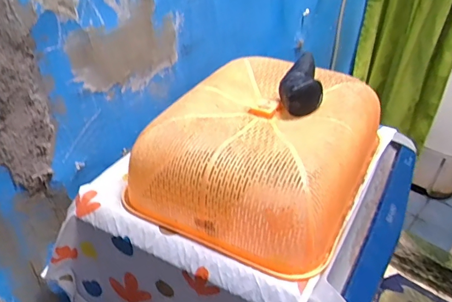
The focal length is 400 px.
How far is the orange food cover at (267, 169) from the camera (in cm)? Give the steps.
Endpoints: (140, 132), (344, 222)
Actual size ≈ 36.0 cm
Size in pixels = √((344 − 140)² + (222 − 132)²) = 223 px
Depth = focal length × actual size / size in pixels = 400 × 36.0 / 223 = 64.6 cm
